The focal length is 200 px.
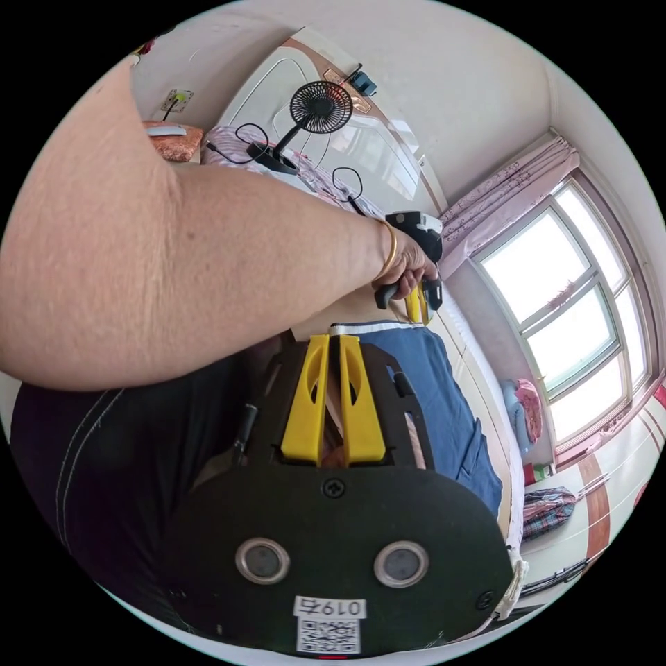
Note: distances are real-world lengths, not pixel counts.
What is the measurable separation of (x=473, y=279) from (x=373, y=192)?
1.962 m

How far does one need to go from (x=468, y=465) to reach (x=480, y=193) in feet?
10.947

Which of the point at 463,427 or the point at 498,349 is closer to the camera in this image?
the point at 463,427

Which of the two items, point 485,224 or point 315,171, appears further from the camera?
point 485,224

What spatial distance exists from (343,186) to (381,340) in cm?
129.3

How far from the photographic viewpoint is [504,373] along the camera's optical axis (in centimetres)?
220.1

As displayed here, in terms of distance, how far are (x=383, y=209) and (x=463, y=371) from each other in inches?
71.54

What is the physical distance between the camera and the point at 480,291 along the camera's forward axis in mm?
2331

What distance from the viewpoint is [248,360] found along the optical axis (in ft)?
0.660

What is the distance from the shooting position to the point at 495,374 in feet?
7.457

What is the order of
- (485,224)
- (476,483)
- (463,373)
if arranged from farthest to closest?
(485,224)
(463,373)
(476,483)

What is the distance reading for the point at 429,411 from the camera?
332 millimetres

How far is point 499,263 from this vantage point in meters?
2.256

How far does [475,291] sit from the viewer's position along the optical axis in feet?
7.797

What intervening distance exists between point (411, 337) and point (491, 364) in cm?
295.1

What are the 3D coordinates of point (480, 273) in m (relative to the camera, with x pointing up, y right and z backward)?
(0.933, 2.182, -2.284)

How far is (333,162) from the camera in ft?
3.476

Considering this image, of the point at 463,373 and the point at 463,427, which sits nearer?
the point at 463,427

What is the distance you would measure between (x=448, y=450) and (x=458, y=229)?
9.865 feet

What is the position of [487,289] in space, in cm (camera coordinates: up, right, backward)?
(69.8, 227.5, -226.8)

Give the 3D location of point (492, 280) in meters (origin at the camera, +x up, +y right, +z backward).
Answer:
(0.880, 2.501, -2.341)

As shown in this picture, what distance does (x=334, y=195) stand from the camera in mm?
902

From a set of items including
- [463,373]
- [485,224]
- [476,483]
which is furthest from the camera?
[485,224]
